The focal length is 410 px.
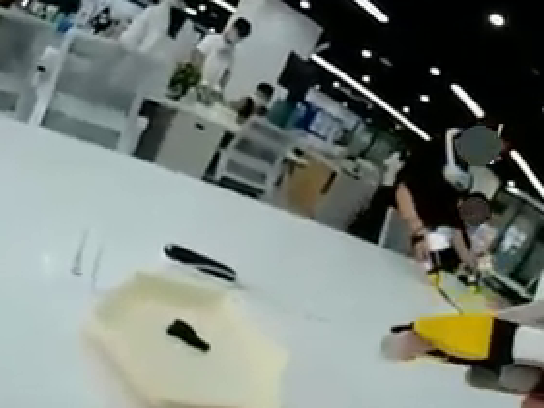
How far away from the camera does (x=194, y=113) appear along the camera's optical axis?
2782mm

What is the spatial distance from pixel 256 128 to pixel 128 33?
127.5cm

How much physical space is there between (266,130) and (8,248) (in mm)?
2800

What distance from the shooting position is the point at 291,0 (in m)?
5.300

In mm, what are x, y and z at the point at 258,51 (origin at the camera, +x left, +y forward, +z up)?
(182, 5234, 2053)

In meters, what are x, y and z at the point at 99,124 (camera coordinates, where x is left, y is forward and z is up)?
(0.765, 1.705, 0.371)

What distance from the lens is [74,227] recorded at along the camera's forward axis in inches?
20.87

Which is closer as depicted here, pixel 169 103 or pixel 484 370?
pixel 484 370

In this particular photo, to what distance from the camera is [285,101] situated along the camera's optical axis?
4041mm

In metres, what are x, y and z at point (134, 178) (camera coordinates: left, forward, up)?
(0.297, 0.858, 0.059)

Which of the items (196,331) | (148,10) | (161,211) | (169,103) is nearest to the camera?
(196,331)

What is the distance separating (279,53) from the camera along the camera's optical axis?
532.4cm

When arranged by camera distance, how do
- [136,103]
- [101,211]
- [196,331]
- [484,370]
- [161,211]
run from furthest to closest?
[136,103]
[161,211]
[101,211]
[196,331]
[484,370]

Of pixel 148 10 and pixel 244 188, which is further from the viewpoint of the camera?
pixel 244 188

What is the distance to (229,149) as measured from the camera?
301.6 cm

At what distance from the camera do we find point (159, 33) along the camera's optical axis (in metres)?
2.080

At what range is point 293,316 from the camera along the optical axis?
61.2cm

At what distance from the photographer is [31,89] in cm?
161.2

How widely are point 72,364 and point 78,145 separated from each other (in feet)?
2.274

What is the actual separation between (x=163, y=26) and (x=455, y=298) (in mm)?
1982

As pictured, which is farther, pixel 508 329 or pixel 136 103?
pixel 136 103

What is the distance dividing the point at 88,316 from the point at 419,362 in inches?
22.52

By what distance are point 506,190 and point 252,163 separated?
3.626 m
